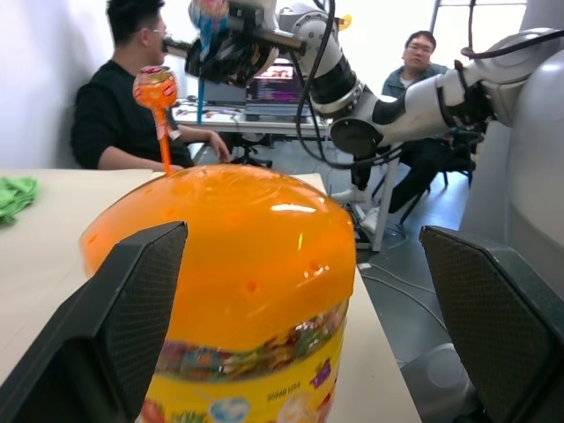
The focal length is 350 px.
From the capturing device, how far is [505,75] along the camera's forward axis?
33.3cm

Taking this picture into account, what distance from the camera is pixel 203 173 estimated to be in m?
0.199

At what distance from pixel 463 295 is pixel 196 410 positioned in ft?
0.436

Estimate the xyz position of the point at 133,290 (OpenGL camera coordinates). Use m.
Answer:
(-0.029, -0.015, -0.066)

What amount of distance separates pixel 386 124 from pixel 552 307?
1.320 feet

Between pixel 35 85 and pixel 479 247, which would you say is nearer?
pixel 479 247

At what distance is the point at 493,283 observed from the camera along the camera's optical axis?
7.0 cm

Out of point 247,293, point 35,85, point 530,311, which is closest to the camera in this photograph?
point 530,311

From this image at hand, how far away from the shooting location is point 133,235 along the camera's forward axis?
8.5cm

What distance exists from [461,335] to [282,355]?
0.089m

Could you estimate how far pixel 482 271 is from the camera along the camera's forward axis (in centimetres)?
7.3

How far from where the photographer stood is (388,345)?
35.6cm

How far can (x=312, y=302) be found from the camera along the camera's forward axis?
15.0 cm

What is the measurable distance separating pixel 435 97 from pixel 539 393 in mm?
392

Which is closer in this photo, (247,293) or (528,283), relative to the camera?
(528,283)

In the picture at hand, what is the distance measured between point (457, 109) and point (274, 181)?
28.8 cm

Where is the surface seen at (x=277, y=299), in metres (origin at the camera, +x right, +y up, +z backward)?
(-0.002, -0.035, -0.141)

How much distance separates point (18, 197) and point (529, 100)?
74.5 cm

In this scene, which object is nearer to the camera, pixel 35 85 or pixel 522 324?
pixel 522 324

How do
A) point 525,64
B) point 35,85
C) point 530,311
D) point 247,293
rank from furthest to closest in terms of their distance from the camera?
1. point 35,85
2. point 525,64
3. point 247,293
4. point 530,311

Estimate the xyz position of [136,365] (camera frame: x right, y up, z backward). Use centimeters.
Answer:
(-2.8, -3.0, -6.7)

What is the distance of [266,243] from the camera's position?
151mm

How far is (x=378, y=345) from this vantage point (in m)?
0.356
